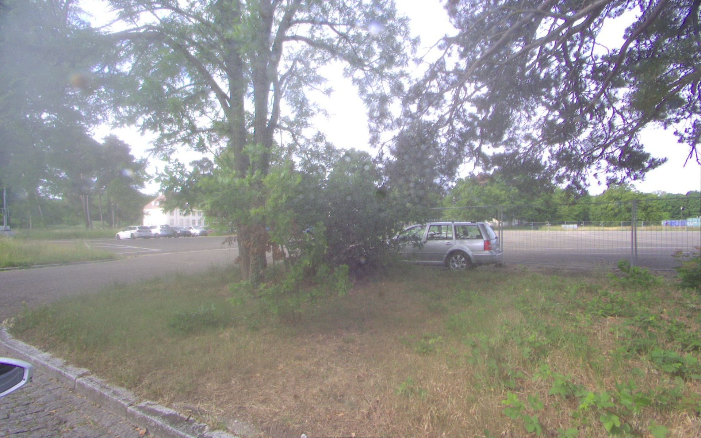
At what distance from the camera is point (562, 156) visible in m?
11.6

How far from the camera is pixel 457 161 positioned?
7.94 metres

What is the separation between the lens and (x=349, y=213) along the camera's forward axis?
23.1 ft

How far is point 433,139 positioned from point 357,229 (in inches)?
92.3

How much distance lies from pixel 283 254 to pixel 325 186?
218 cm

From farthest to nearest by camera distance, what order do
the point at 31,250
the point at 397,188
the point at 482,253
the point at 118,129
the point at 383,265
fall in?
1. the point at 31,250
2. the point at 482,253
3. the point at 383,265
4. the point at 397,188
5. the point at 118,129

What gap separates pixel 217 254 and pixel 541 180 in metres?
14.5

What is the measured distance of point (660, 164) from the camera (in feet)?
30.5

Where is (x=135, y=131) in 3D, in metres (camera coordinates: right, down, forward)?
(-2.27, -0.95, 3.77)

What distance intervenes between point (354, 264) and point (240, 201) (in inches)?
187

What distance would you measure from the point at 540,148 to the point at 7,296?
45.8ft

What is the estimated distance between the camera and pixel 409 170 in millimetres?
7599

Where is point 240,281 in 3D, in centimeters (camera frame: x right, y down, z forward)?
(-225, 108, 727)

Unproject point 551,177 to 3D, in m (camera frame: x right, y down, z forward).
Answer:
(5.71, -1.32, 10.19)

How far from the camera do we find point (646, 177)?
34.0 feet

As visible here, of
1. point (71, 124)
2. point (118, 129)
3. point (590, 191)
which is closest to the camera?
point (118, 129)

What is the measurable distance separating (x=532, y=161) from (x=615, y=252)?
1100 cm

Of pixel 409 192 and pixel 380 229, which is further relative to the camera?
pixel 409 192

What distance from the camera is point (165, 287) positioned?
731 cm

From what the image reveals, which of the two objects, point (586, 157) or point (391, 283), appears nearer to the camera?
point (391, 283)

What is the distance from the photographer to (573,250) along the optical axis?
18.7 m

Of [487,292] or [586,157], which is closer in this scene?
[487,292]

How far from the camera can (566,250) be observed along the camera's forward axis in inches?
740
